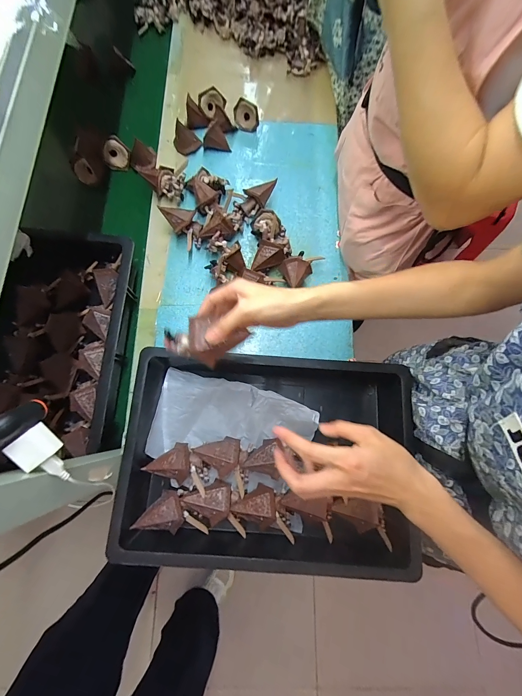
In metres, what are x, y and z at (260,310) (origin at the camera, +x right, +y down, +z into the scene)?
(-0.001, -0.041, 0.322)

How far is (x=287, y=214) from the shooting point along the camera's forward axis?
651mm

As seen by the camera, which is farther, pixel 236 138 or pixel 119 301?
pixel 236 138

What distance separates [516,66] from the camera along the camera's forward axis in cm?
24.9

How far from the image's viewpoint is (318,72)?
72.6 centimetres

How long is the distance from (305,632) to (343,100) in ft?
5.92

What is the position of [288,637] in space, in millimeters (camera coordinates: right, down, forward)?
(109, 1142, 1153)

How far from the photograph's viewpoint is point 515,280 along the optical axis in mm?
300

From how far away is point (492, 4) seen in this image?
23.7 centimetres

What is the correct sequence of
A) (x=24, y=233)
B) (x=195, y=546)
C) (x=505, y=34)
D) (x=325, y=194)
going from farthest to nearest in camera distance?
(x=325, y=194)
(x=24, y=233)
(x=195, y=546)
(x=505, y=34)

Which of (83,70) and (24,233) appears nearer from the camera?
(24,233)

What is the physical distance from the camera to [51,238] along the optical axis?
1.748ft

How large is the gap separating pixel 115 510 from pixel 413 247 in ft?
2.06

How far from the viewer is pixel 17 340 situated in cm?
53.1

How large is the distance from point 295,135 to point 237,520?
2.704ft

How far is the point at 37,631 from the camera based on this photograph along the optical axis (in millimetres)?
1089

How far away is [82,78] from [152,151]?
0.27 m

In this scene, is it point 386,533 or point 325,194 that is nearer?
point 386,533

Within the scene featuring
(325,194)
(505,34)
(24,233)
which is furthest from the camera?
(325,194)

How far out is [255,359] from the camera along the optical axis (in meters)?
0.49

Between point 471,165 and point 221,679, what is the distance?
1.50 meters

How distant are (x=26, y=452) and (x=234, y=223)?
1.713 feet

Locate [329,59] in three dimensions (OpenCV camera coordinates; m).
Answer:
(0.161, -0.679, 0.687)
